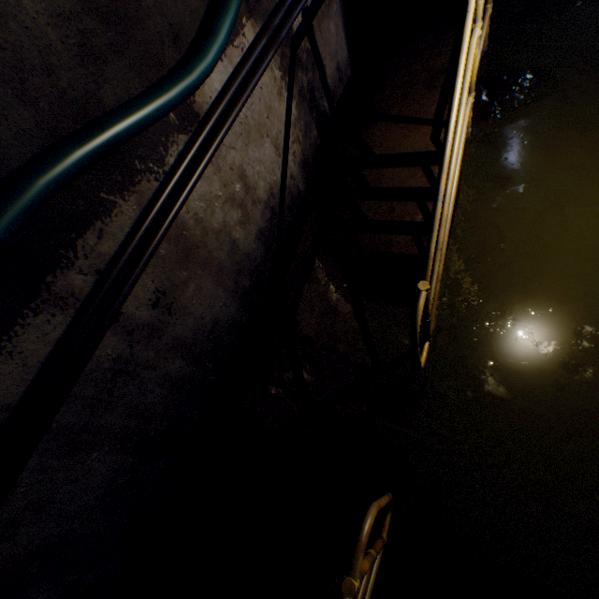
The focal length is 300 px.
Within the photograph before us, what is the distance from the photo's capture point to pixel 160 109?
1.51 metres

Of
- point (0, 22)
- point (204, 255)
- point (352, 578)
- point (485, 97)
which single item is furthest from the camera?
point (485, 97)

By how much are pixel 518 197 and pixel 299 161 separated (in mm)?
2357

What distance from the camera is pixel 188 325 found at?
6.93 feet

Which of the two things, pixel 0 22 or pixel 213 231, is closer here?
pixel 0 22

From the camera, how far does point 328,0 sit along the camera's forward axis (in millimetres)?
2947

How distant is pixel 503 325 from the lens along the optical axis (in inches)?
106

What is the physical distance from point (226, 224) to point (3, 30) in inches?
53.5

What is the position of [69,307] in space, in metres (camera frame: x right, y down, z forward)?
(-1.11, 0.04, 1.44)

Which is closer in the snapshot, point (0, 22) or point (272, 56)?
point (0, 22)

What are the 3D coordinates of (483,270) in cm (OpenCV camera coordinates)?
(183, -29, 298)

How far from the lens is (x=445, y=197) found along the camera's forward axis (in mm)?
2123

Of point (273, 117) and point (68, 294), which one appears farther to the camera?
point (273, 117)

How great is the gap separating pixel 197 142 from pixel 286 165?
1156 mm

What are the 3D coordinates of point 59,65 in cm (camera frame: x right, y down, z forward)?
(-99, -97, 124)

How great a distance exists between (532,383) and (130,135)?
322 cm

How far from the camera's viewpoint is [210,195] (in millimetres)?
2080

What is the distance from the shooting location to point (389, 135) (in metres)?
2.90

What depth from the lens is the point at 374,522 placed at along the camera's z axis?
2303 mm

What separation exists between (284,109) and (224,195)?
42.9 inches

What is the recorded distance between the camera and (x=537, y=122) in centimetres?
351

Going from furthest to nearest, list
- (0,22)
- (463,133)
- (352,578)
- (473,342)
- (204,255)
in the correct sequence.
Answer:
(473,342) > (463,133) > (204,255) > (352,578) > (0,22)

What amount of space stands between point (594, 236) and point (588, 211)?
11.7 inches
